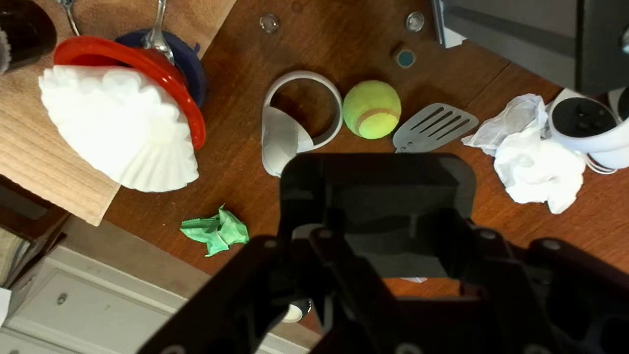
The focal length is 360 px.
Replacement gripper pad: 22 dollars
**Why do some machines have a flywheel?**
A flywheel stores rotational energy and helps keep the machine's speed steady.

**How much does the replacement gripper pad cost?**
22 dollars.

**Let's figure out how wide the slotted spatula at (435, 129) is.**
Just about 3.6in.

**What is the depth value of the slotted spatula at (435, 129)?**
Depth: 16.5in.

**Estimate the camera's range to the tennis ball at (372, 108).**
The depth is 14.3in.

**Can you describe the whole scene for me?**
A dark gripper reaches over a brown wooden surface scattered with small items. Among them are a roll of tape, a ball, a slotted utensil and some crumpled paper or plastic, with a red dish holding fluted white paper at the left. Pale cabinet-like panels show in the lower left corner.

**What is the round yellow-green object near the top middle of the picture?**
A tennis ball.

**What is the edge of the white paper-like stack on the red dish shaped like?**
Its edge is fluted, with a wavy, ruffled outline like a coffee filter.

